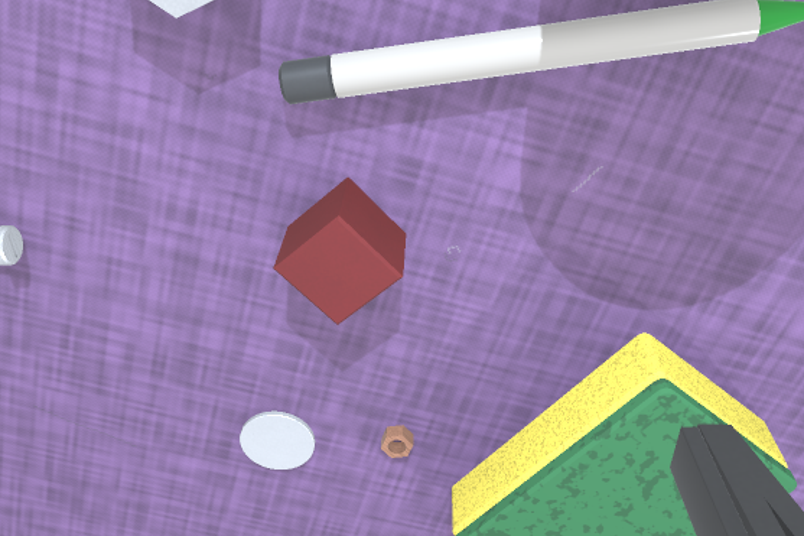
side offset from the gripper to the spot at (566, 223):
Right by 59 mm
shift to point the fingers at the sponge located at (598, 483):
Right by 70 mm / down by 108 mm
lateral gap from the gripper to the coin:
Left by 31 mm
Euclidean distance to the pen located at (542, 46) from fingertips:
117 mm
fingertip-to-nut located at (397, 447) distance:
165 mm
